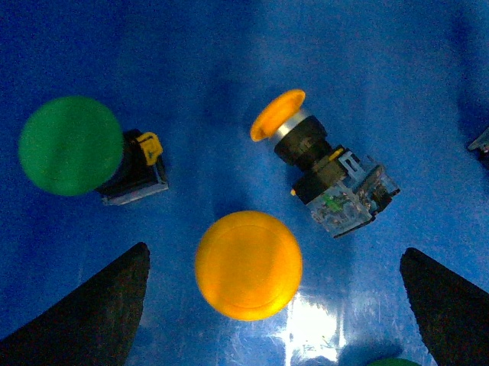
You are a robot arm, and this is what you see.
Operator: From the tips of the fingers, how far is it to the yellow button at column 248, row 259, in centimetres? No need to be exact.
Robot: 1 cm.
